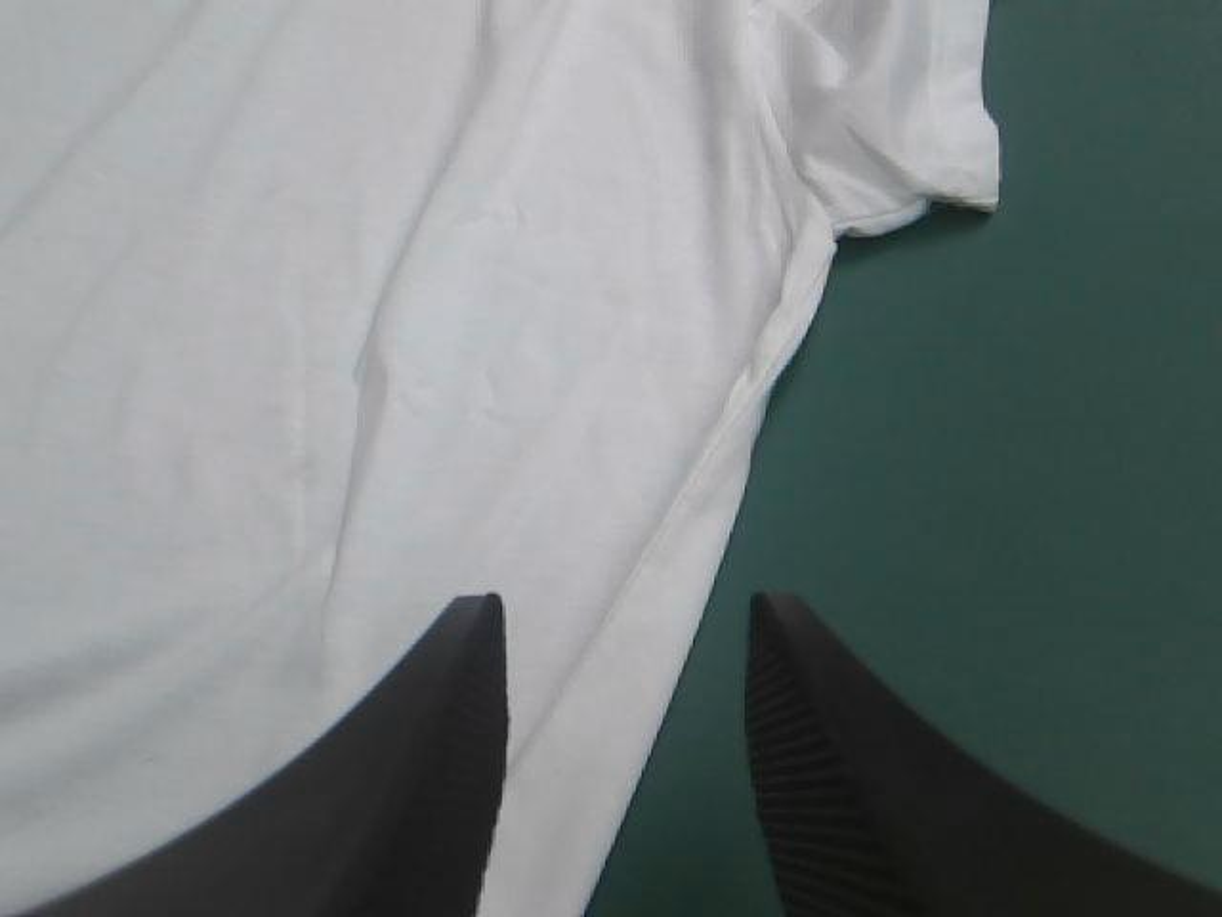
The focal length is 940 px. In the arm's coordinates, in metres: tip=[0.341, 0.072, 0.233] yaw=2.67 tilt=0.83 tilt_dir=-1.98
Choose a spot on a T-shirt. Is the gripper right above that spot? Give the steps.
T-shirt: at (409, 304)
Going straight down, the gripper lands at: (644, 782)
Gap right in the image ≈ -0.080 m
Gap up in the image ≈ 0.153 m
Image right, in the arm's axes = (cos(yaw), sin(yaw)) = (cos(2.67), sin(2.67)) = (-0.891, 0.454)
Image up, in the arm's axes = (-sin(yaw), cos(yaw)) = (-0.454, -0.891)
Move = gap right × image right + gap up × image up = -0.080 × (-0.891, 0.454) + 0.153 × (-0.454, -0.891) = (0.002, -0.173) m
New position = tip + move = (0.341, 0.072) + (0.002, -0.173) = (0.343, -0.101) m
Distance to move = √(0.002² + (-0.173)²) = 0.173 m
Lined up (within 0.02 m)? 0.173 ≥ 0.02, so no
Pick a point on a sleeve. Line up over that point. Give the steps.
Sleeve: at (871, 81)
Going straight down, the gripper lands at: (644, 782)
Gap right in the image ≈ 0.087 m
Gap up in the image ≈ 0.253 m
Image right, in the arm's axes = (cos(yaw), sin(yaw)) = (cos(2.67), sin(2.67)) = (-0.891, 0.454)
Image up, in the arm's axes = (-sin(yaw), cos(yaw)) = (-0.454, -0.891)
Move = gap right × image right + gap up × image up = 0.087 × (-0.891, 0.454) + 0.253 × (-0.454, -0.891) = (-0.192, -0.186) m
New position = tip + move = (0.341, 0.072) + (-0.192, -0.186) = (0.149, -0.114) m
Distance to move = √((-0.192)² + (-0.186)²) = 0.267 m
Lined up before moving (within 0.02 m)? 0.267 ≥ 0.02, so no
